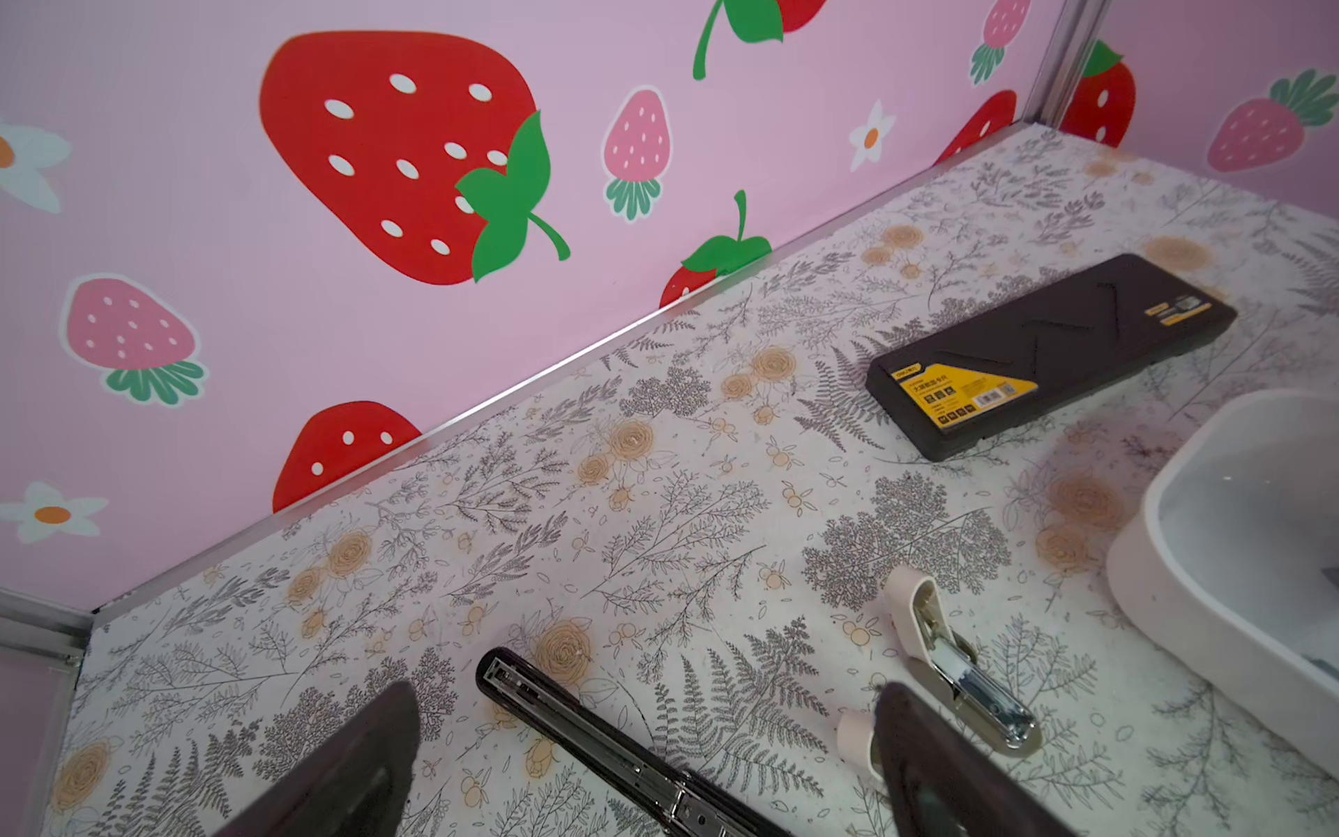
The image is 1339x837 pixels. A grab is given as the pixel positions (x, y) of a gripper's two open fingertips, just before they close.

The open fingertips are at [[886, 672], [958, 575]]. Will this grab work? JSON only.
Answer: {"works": true}

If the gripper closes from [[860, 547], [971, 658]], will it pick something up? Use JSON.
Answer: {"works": true}

